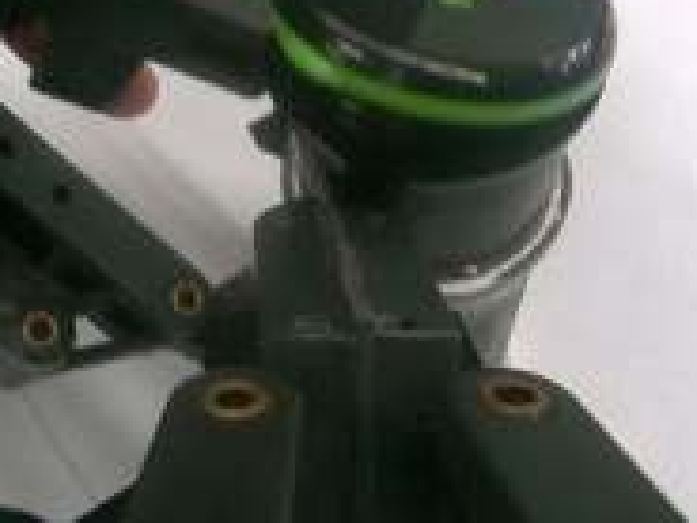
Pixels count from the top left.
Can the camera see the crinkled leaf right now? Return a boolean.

False

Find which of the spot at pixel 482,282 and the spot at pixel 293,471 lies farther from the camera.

spot at pixel 482,282

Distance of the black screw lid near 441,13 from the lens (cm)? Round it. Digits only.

9

